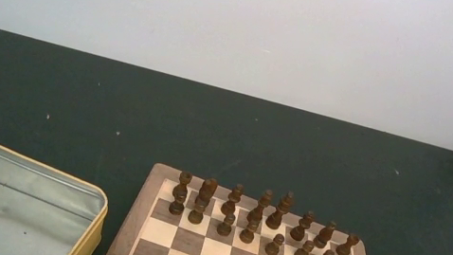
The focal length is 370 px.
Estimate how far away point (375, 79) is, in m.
0.781
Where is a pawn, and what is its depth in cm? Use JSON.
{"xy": [298, 231], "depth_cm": 44.3}
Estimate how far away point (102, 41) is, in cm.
62.8
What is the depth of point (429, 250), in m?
0.582
